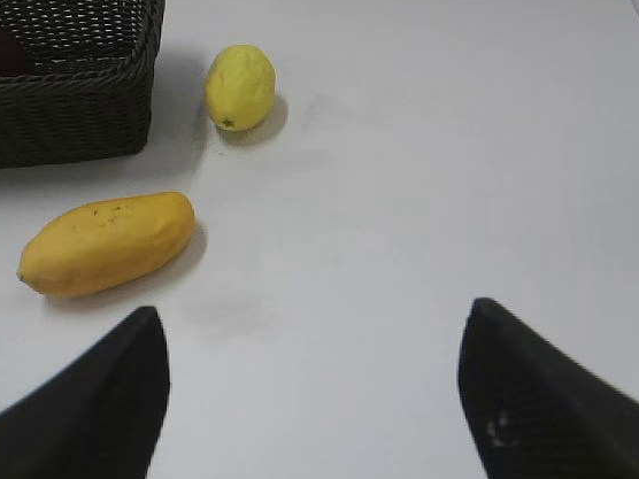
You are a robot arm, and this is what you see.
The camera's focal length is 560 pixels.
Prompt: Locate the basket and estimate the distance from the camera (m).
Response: (x=67, y=103), 0.415 metres

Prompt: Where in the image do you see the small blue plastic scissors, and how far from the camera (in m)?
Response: small blue plastic scissors not found

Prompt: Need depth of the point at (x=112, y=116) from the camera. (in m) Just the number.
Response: 0.437

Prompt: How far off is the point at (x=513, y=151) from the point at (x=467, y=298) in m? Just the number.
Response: 0.152

